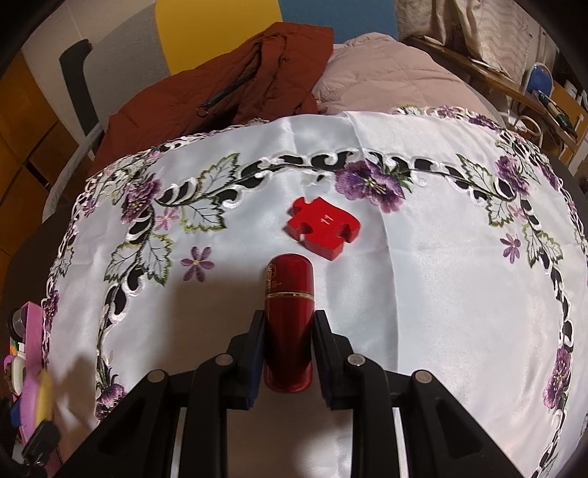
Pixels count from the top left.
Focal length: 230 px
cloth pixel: (441,276)
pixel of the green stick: no green stick in this image
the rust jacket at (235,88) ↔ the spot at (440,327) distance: 53 cm
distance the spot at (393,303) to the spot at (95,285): 26 cm
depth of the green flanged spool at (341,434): not in this picture
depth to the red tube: 11 cm
